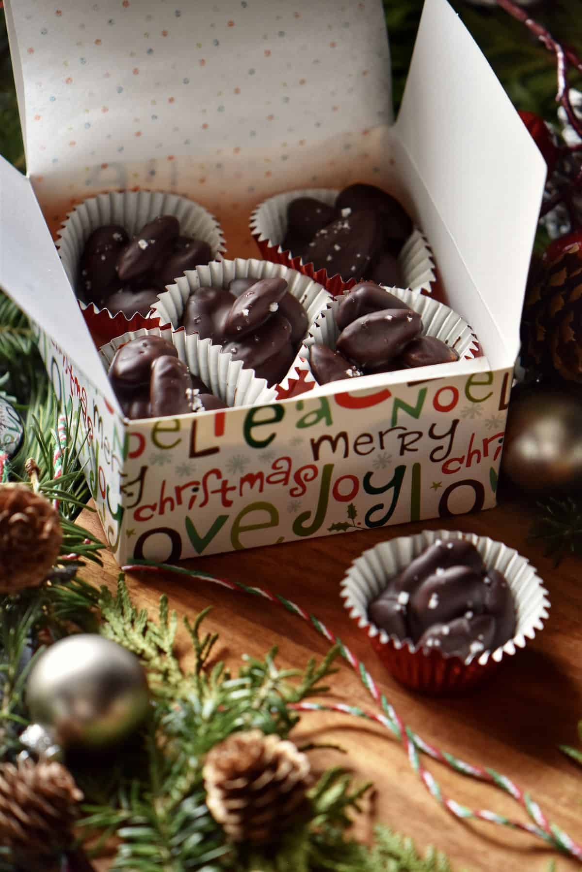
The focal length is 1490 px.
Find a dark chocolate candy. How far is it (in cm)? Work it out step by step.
Pixel: (447, 602)
Edge pixels: (380, 595), (513, 608)
Span in the image = √((513 - 380)² + (608 - 595)²) = 134 px
Physical span ≈ 3.2 cm
Depth = focal length × physical span / span in the image = 1490 × 3.2 / 134 = 35.6 cm
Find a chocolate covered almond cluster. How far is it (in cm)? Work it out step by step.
Pixel: (376, 337)
Edge pixels: (312, 346), (453, 348)
Span in the image = √((453 - 312)² + (348 - 346)²) = 141 px
Physical span ≈ 3.9 cm
Depth = focal length × physical span / span in the image = 1490 × 3.9 / 141 = 41.2 cm
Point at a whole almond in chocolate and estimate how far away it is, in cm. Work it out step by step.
Pixel: (379, 336)
Edge pixels: (338, 350), (420, 319)
Span in the image = √((420 - 338)² + (350 - 319)²) = 88 px
Physical span ≈ 2.4 cm
Depth = focal length × physical span / span in the image = 1490 × 2.4 / 88 = 40.6 cm
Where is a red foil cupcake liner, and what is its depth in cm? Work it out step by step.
Pixel: (433, 661)
Edge pixels: (344, 604), (546, 617)
Span in the image = √((546 - 344)² + (617 - 604)²) = 202 px
Physical span ≈ 5.0 cm
Depth = focal length × physical span / span in the image = 1490 × 5.0 / 202 = 36.9 cm
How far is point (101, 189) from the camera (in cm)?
47.8
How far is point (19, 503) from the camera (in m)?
0.36
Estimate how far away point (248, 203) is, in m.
0.50
